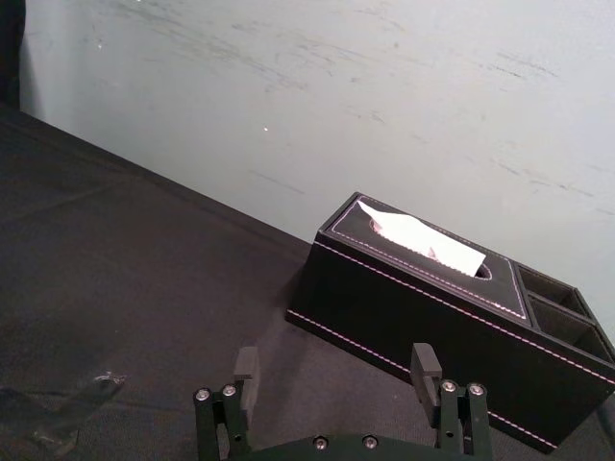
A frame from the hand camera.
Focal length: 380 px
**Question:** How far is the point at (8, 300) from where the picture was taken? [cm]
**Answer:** 26.6 cm

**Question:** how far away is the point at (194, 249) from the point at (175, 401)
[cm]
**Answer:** 17.7 cm

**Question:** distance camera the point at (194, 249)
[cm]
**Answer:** 38.8 cm

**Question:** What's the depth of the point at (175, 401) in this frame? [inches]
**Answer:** 9.5 in

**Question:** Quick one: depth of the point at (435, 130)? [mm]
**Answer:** 617 mm

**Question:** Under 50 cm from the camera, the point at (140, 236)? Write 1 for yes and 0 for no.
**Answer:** 1

